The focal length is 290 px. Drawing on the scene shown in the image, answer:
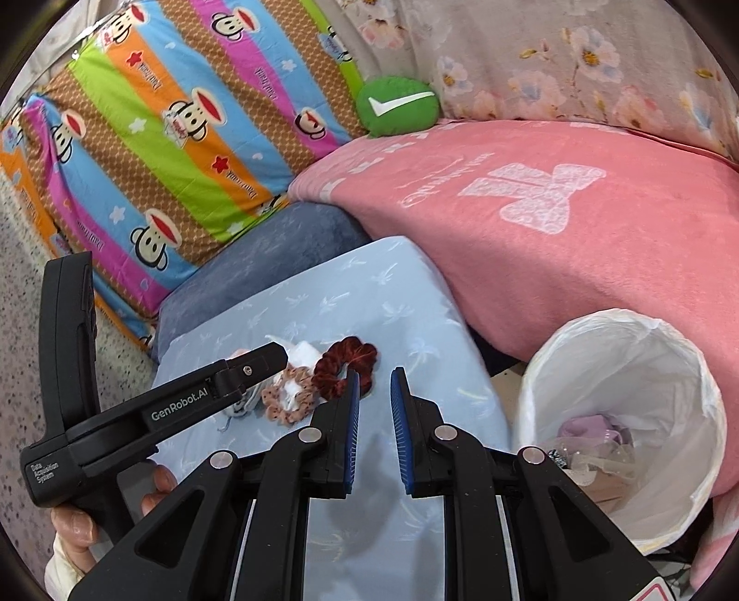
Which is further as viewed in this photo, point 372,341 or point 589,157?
point 589,157

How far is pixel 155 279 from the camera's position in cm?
82.7

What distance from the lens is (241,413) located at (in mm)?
346

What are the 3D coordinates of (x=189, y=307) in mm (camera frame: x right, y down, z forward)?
(-530, -12, 711)

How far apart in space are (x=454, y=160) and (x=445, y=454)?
698 millimetres

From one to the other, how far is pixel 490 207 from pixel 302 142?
2.891 feet

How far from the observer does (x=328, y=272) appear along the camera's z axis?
0.525m

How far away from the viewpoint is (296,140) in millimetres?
940

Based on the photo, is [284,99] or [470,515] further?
[284,99]

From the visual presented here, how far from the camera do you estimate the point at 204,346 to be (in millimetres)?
530

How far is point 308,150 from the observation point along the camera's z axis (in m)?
0.992

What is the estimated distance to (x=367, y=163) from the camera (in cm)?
82.3

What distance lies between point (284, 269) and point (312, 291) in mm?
293

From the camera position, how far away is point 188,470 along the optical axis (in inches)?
12.22

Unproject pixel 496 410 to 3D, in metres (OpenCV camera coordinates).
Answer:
(0.118, 0.093, 0.241)

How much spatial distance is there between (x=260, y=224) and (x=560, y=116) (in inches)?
45.32

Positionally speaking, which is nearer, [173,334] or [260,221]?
[173,334]
